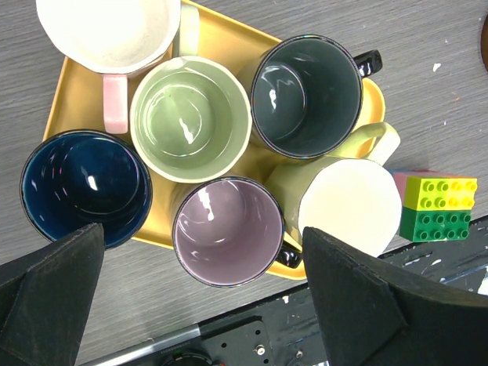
1. Relative to the hand, does the tray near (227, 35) fall on the left or right?
Right, judging by the image.
2. Relative to the hand, does the dark blue mug near (86, 184) fall on the left or right?
Left, judging by the image.
3. Give the along-axis distance from the fingertip plane to the dark blue mug near (86, 184). No need to be exact.
Estimated 12 cm.
